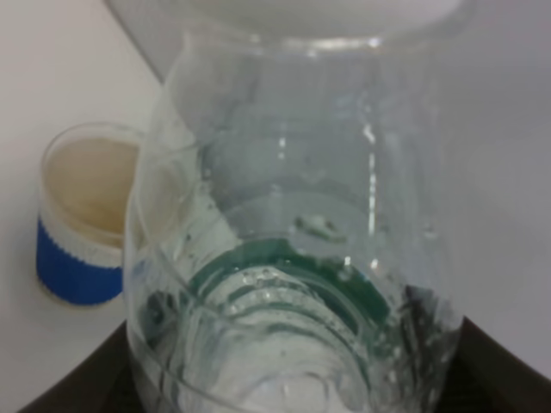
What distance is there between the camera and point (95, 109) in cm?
44.1

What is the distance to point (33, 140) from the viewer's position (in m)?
0.389

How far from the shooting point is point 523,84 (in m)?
0.316

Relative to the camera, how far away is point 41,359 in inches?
11.66

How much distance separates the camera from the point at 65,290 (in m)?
0.317

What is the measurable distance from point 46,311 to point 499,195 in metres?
0.291

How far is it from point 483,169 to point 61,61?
0.355m

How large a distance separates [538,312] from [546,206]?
0.069 meters

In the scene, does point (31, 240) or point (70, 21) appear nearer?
point (31, 240)

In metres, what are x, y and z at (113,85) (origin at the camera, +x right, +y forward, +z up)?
(-0.143, 0.468, 0.111)

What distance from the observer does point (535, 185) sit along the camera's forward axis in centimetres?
31.8

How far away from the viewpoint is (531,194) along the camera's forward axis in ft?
1.050

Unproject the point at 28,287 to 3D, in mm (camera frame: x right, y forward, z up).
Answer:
(-149, 320, -48)

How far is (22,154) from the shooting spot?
376 mm

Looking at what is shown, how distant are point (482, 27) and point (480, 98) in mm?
43

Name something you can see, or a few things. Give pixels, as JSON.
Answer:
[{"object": "bottle", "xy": [293, 215]}, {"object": "blue-and-white cup", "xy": [82, 215]}]
